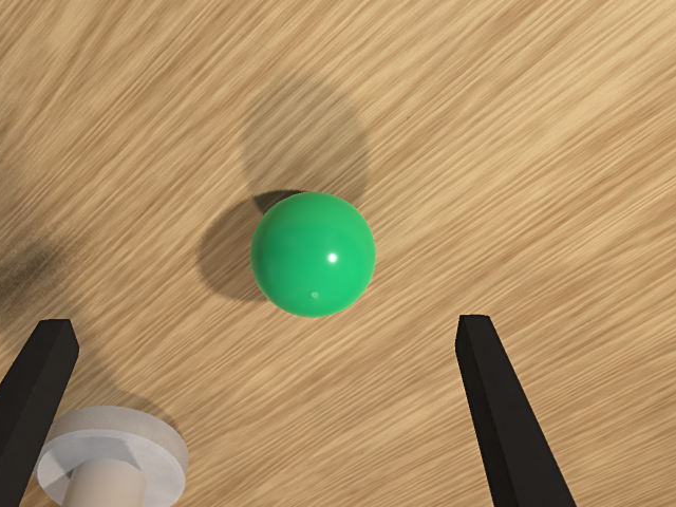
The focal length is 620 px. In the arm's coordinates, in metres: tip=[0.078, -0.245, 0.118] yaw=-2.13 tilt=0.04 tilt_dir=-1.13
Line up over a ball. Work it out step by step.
Ball: pixel (313, 255)
Where the gripper would land: (279, 69)
Error right in the picture ≈ 0.011 m
Error up in the picture ≈ -0.058 m
Picture right, in the arm's axes = (cos(yaw), sin(yaw)) = (cos(-2.13), sin(-2.13)) = (-0.531, -0.848)
Picture up, in the arm's axes = (-sin(yaw), cos(yaw)) = (0.848, -0.531)
Move = error right × picture right + error up × picture up = 0.011 × (-0.531, -0.848) + (-0.058) × (0.848, -0.531) = (-0.055, 0.021) m
New position = tip + move = (0.078, -0.245) + (-0.055, 0.021) = (0.023, -0.224) m
Length of the move = √((-0.055)² + 0.021²) = 0.059 m
Lined up before the move (within 0.02 m)? 0.059 ≥ 0.02, so no
